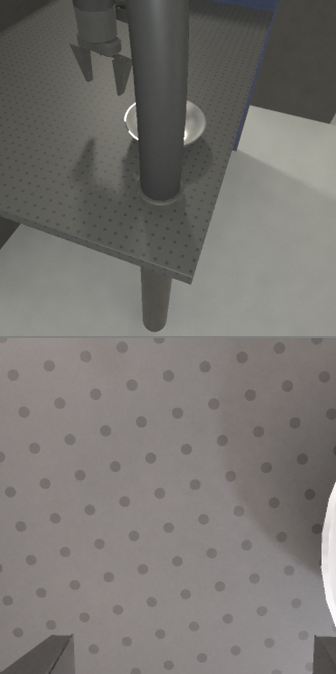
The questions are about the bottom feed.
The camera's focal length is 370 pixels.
Measure how far the surface at [43, 483] and the surface at [243, 372] are from each other. -> about 12.6 centimeters
Distance of the surface at [307, 419] relative to the surface at [33, 460]? -> about 15.2 centimeters
Please tell me the depth of the surface at [33, 460] as seen from the camera. -> about 20.7 centimeters
Compute the depth of the surface at [307, 419] in camera coordinates. -> about 19.2 centimeters
need distance the surface at [152, 350] to the surface at [229, 445] -> about 6.6 centimeters
